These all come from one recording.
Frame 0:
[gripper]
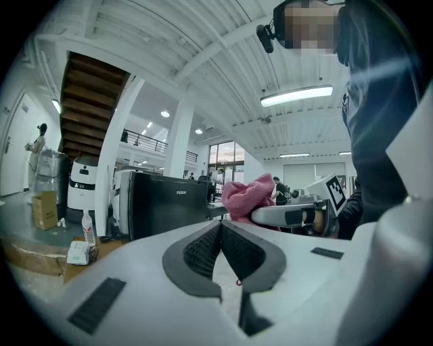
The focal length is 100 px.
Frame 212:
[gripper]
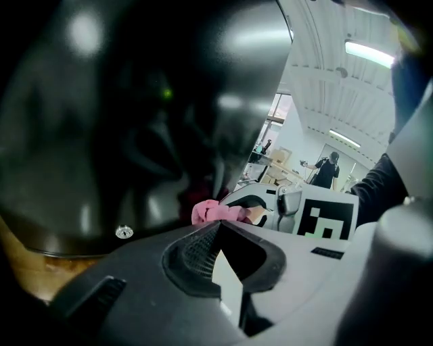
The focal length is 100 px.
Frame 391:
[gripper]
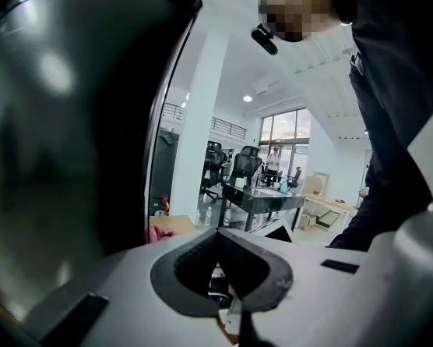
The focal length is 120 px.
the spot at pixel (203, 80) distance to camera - 0.8 metres
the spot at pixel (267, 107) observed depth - 5.9 metres
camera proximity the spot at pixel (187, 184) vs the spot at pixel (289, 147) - the spot at pixel (187, 184)
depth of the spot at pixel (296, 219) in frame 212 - 0.1 metres
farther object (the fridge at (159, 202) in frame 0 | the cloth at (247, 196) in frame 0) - the fridge
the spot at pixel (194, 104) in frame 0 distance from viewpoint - 1.6 metres
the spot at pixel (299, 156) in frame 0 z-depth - 3.4 metres
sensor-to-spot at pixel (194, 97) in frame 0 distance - 1.6 metres
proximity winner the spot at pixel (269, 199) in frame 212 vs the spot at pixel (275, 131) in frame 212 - the spot at pixel (269, 199) in frame 212
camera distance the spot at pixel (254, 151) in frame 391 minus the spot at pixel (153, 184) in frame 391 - 0.6 metres
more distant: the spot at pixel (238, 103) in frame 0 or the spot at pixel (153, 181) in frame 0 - the spot at pixel (238, 103) in frame 0
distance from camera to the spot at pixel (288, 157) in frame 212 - 4.5 metres
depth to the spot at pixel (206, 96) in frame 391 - 0.9 metres
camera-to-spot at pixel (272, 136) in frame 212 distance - 5.3 metres
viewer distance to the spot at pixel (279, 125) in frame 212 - 5.0 metres
